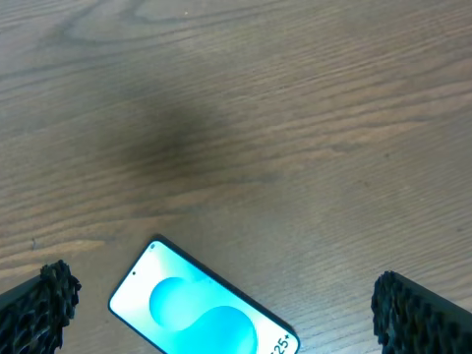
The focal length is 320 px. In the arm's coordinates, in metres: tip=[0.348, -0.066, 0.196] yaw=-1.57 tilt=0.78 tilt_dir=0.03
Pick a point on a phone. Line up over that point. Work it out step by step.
Phone: pixel (189, 313)
Spot straight below the gripper: (228, 286)
Error right in the picture ≈ -0.033 m
Error up in the picture ≈ -0.022 m
Picture right, in the arm's axes = (cos(yaw), sin(yaw)) = (cos(-1.57), sin(-1.57)) = (0.001, -1.000)
Picture up, in the arm's axes = (-sin(yaw), cos(yaw)) = (1.000, 0.001)
Move = error right · picture right + error up · picture up = -0.033 · (0.001, -1.000) + (-0.022) · (1.000, 0.001) = (-0.022, 0.033) m
Goal = tip + move = (0.348, -0.066) + (-0.022, 0.033) = (0.326, -0.033) m
Length of the move = √((-0.022)² + 0.033²) = 0.040 m
Lined up before moving (within 0.02 m)? 0.040 ≥ 0.02, so no
